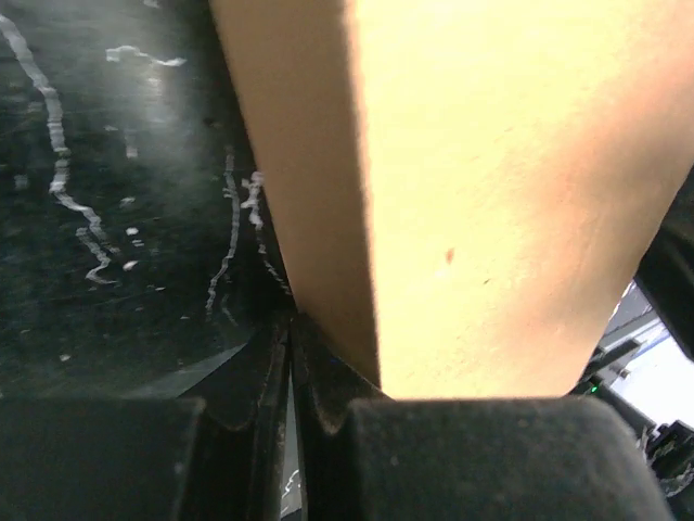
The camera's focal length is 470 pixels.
Say which is more distant from the camera: the point at 614,398 or the point at 37,354.
The point at 614,398.
Say which is more distant from the camera: the point at 14,354 or the box near 495,163.
The point at 14,354.
How much distance separates the camera from the point at 607,40 (m)? A rough figure will do.
0.07m.
